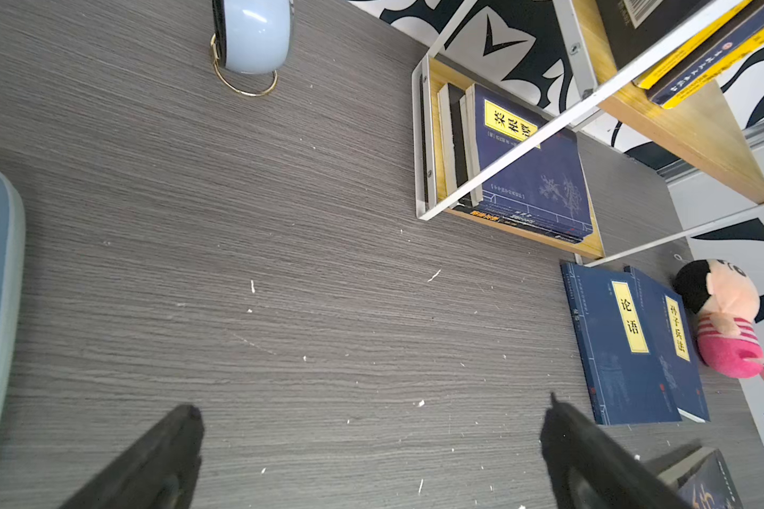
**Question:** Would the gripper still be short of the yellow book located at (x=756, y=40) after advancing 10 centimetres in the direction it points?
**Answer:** Yes.

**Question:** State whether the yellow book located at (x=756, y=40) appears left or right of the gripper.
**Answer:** right

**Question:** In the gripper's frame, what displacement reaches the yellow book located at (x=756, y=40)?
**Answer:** 25.0 centimetres to the right, 8.3 centimetres up and 18.8 centimetres forward.

